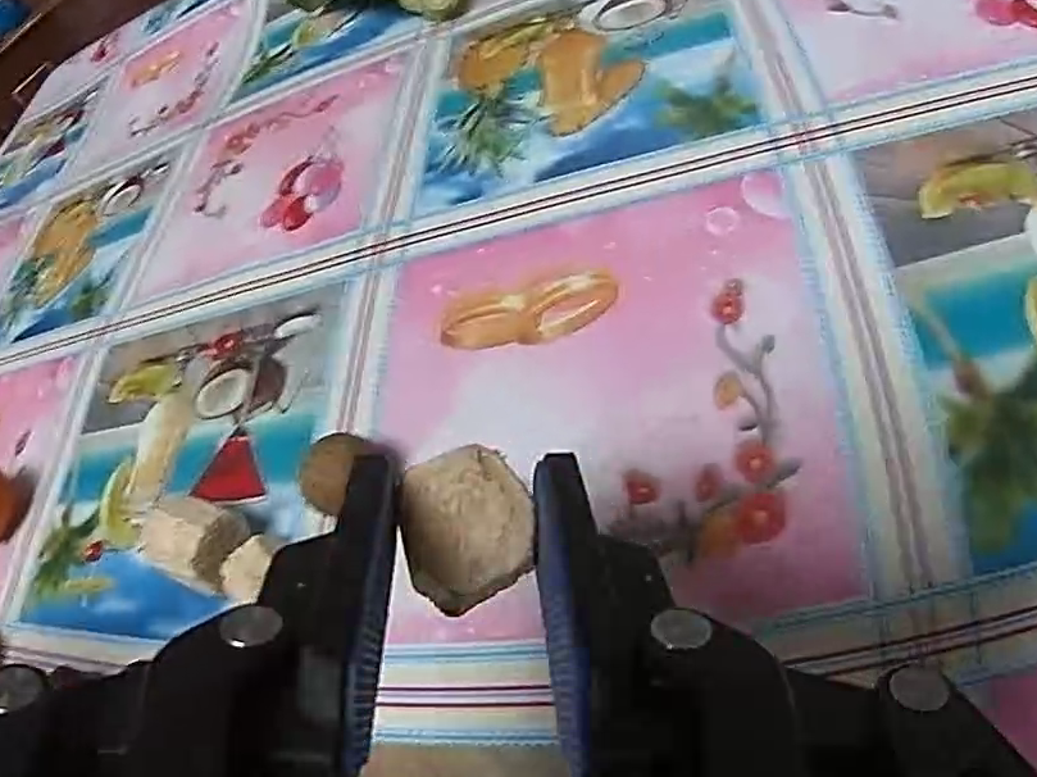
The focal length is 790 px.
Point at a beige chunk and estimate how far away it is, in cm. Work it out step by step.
Location: (463, 499)
Edge pixels: (440, 455), (492, 594)
Span in pixels = √((492 - 440)² + (594 - 455)²) = 148 px
Physical span ≈ 2.2 cm
Depth = focal length × physical span / span in pixels = 790 × 2.2 / 148 = 11.7 cm
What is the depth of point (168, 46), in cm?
53.7
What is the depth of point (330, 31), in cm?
43.4
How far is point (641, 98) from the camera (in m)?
0.268
